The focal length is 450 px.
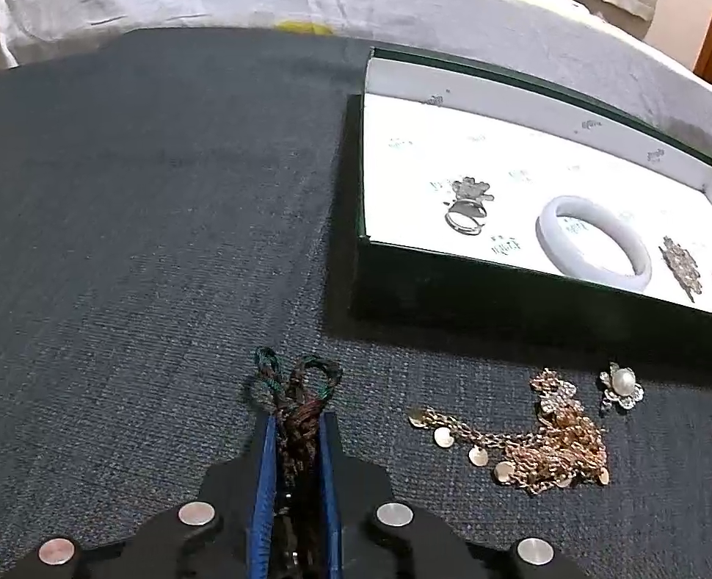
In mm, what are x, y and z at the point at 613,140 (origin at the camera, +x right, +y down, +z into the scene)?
(208, -119, 306)

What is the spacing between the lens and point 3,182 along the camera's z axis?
18.7cm

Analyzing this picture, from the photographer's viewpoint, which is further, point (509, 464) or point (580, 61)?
point (580, 61)

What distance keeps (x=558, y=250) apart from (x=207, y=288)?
0.156 metres

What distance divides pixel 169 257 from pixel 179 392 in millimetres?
61

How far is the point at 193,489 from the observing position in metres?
0.109

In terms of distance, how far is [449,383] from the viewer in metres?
0.148

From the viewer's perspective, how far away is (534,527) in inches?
4.59

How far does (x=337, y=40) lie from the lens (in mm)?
461

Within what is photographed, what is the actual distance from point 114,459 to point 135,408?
0.059 feet

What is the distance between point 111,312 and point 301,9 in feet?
1.600

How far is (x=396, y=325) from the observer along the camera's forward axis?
16.0cm

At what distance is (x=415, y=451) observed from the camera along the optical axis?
0.129 m

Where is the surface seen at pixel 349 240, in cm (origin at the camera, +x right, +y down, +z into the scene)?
(-0.3, -2.0, 18.8)

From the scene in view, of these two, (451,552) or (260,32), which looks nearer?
(451,552)

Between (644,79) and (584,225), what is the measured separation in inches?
17.06

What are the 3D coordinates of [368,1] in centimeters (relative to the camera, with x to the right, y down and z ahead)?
(2.6, -34.9, 47.1)

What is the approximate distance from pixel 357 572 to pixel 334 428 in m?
0.047

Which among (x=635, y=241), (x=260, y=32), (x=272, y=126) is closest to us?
(x=635, y=241)

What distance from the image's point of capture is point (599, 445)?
0.446 feet

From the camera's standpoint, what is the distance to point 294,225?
18.9cm

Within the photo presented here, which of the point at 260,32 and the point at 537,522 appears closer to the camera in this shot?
the point at 537,522

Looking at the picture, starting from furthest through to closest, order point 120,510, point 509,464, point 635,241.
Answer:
point 635,241 → point 509,464 → point 120,510
